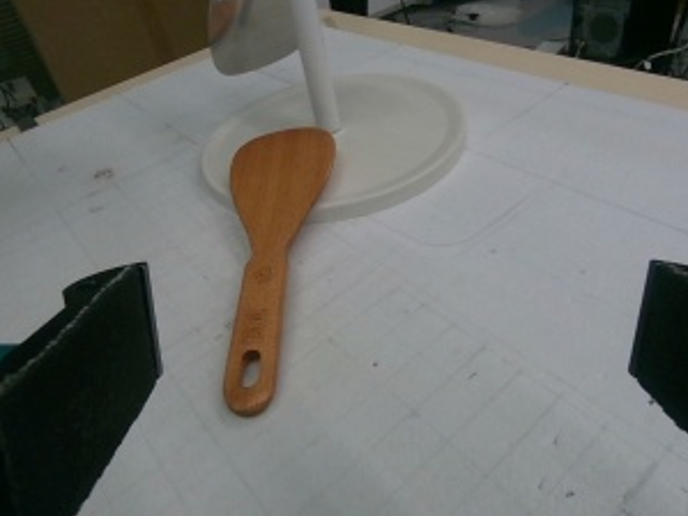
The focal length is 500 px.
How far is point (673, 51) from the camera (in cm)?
144.6
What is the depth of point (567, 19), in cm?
226.1
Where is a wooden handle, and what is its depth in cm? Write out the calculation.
Position in the image: (249, 365)
Edge pixels: (232, 331), (280, 337)
Apparent span = √((280 - 232)² + (337 - 331)²) = 48 px
True span ≈ 2.5 cm
Depth = focal length · true span / apparent span = 500 · 2.5 / 48 = 26.0 cm
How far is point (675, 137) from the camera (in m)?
0.334
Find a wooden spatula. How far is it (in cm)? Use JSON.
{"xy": [284, 162], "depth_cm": 34.6}
